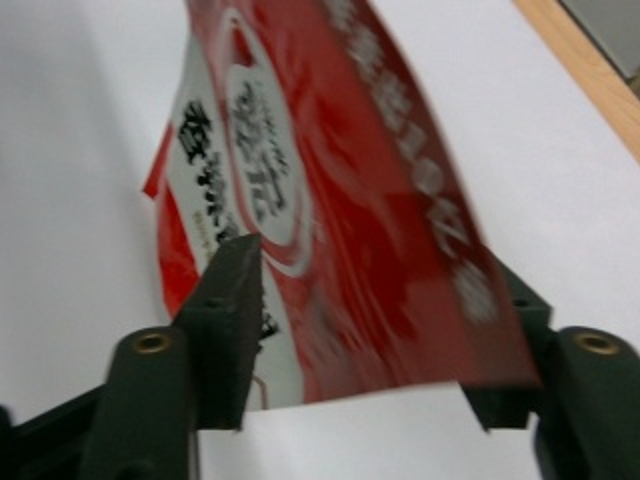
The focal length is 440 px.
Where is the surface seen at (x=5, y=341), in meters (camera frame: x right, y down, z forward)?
(-0.168, 0.054, 0.226)

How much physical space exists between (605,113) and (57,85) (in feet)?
1.56

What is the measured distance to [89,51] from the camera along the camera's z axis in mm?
316

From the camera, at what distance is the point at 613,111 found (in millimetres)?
424

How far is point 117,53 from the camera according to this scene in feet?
1.05

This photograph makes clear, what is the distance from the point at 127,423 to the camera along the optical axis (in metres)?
0.06

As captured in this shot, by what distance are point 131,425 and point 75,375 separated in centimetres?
20.5

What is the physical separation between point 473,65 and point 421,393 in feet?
0.94

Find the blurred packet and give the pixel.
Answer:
(339, 201)

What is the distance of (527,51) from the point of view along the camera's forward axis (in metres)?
0.41

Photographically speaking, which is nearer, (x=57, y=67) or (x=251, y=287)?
(x=251, y=287)

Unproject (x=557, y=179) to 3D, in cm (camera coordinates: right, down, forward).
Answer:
(18.8, -4.8, 34.7)

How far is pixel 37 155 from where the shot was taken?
0.898 feet

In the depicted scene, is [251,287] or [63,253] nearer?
[251,287]

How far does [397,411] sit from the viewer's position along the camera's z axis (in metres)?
0.25

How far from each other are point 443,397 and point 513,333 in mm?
207

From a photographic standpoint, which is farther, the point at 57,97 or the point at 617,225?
the point at 617,225

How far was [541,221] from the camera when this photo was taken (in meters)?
0.33
